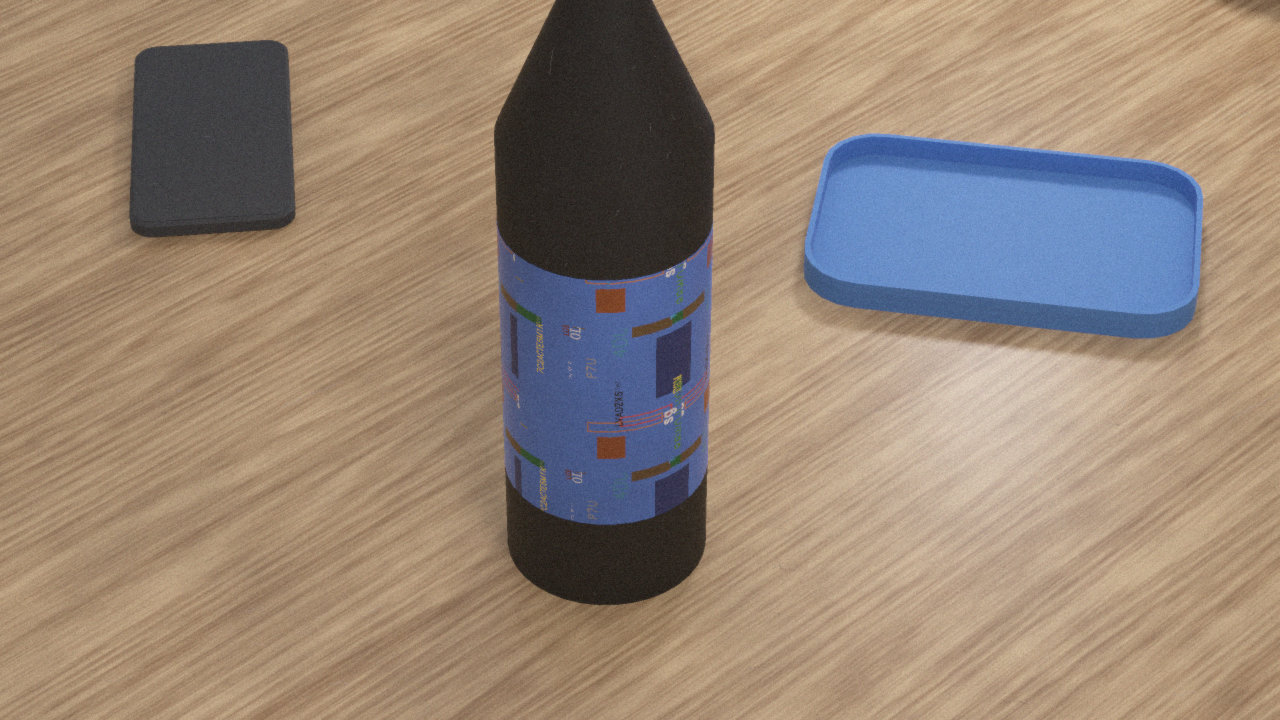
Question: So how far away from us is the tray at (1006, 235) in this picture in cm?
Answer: 125 cm

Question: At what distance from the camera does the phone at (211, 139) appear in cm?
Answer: 130 cm

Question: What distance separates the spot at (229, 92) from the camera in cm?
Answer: 133 cm

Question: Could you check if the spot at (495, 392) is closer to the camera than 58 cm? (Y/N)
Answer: N

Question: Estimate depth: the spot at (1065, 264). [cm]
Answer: 124 cm

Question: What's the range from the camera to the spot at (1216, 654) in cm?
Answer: 105 cm

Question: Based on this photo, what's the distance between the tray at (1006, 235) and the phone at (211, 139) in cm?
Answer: 36 cm

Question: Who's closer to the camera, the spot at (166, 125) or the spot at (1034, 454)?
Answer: The spot at (1034, 454)

